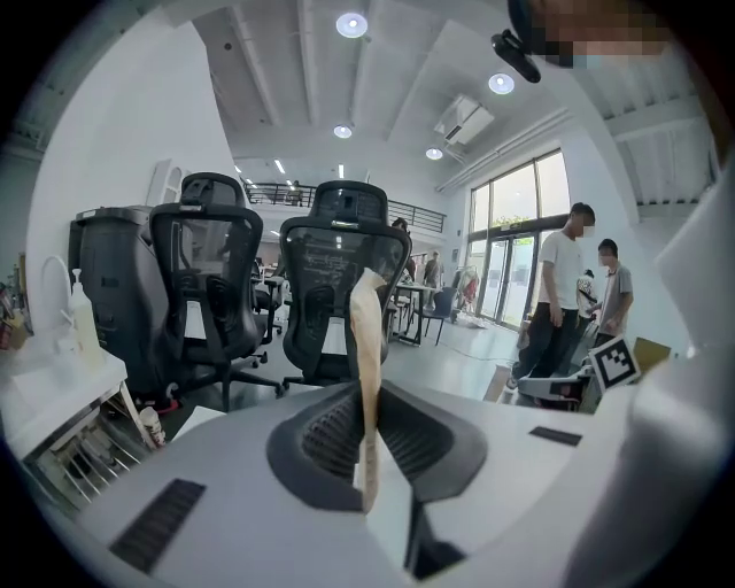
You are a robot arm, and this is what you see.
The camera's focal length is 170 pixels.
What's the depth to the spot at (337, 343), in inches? 26.7 in.
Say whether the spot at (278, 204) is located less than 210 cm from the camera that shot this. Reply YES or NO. NO.
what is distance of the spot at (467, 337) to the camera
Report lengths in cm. 271.8 cm.
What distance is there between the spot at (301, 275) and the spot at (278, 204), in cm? 584.5 cm.
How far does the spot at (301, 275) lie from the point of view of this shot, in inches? 26.3 in.
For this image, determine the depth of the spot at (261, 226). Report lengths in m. 0.558 m.
